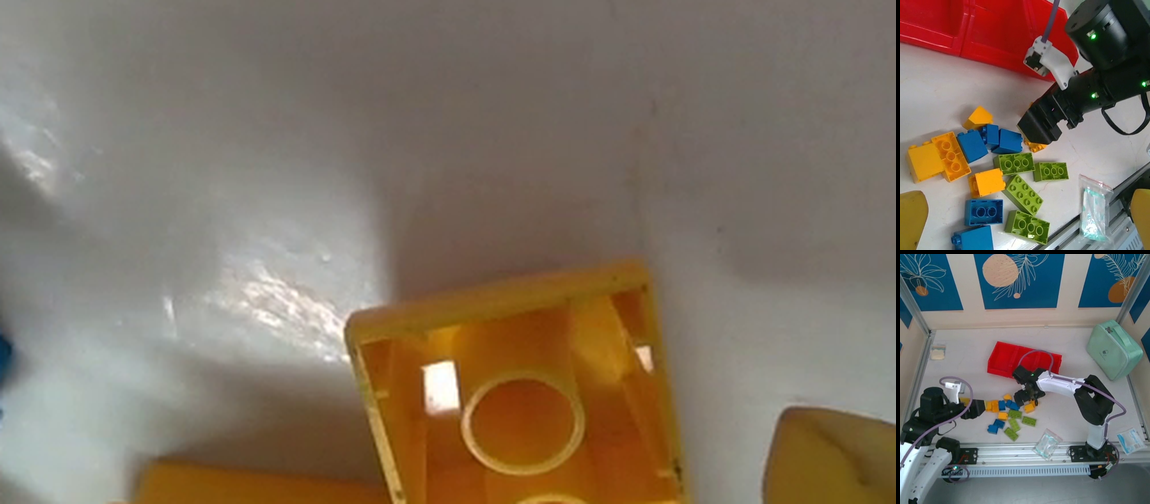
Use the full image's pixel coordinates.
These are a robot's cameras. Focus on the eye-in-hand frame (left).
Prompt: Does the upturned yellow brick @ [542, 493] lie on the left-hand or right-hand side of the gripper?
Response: Right

